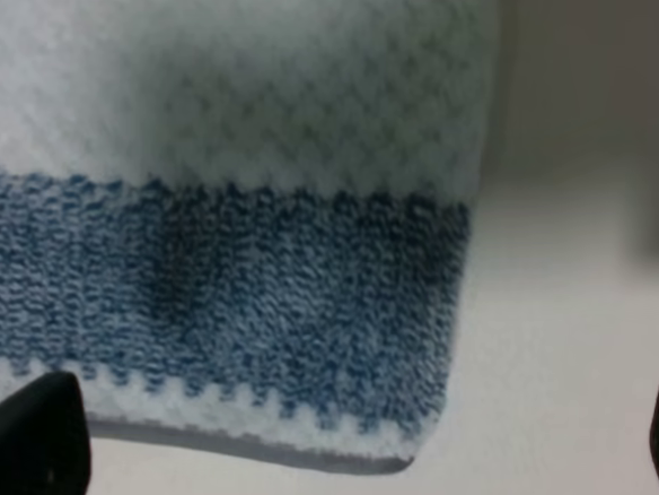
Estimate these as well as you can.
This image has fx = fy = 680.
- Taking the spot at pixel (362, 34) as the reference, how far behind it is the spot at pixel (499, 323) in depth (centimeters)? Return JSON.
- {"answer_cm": 2.5}
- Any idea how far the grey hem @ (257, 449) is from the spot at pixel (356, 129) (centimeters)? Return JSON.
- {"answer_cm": 7.3}
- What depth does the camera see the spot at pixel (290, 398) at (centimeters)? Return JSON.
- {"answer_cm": 14.6}
